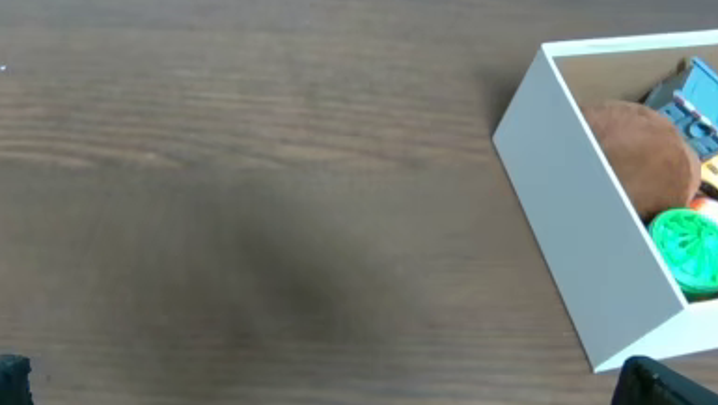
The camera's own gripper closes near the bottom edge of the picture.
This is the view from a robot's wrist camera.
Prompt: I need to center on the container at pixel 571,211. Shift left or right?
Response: Right.

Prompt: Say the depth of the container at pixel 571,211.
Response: About 38 centimeters.

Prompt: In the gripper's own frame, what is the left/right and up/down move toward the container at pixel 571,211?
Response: 16 centimeters right and 11 centimeters down.

